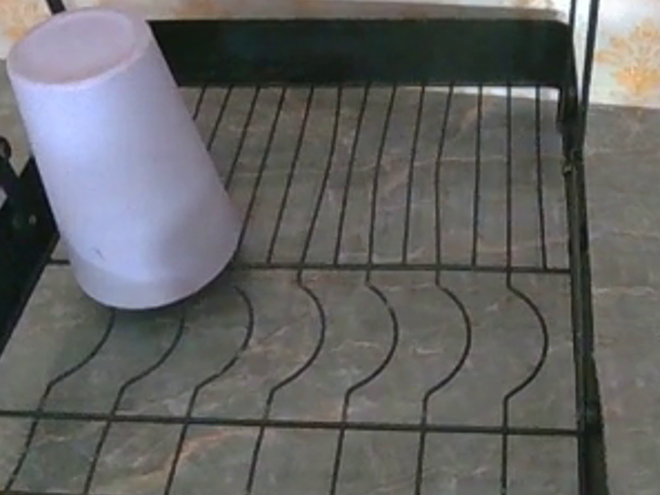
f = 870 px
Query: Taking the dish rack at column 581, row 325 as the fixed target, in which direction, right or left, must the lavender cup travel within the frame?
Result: right
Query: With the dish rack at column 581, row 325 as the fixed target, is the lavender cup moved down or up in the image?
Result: down
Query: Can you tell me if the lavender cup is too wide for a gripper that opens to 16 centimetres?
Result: no
